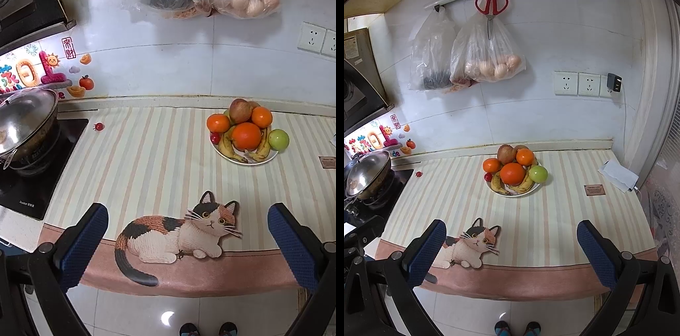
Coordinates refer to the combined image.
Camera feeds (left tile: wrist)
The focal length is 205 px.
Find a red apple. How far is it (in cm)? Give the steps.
Position in the image: (240, 109)
Opposite edges: (237, 98), (243, 122)
Apparent size = √((243 - 237)² + (122 - 98)²) = 25 px
True size ≈ 6.4 cm
Distance = focal length · true size / apparent size = 205 · 6.4 / 25 = 52.5 cm
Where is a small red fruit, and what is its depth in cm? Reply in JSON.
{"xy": [214, 138], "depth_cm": 54.1}
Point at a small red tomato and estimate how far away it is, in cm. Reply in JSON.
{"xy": [98, 126], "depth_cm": 64.1}
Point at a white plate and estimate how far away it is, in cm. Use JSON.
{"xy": [263, 160], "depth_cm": 50.5}
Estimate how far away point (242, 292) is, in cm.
33.0
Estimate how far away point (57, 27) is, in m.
0.402
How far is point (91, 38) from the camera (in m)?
0.528
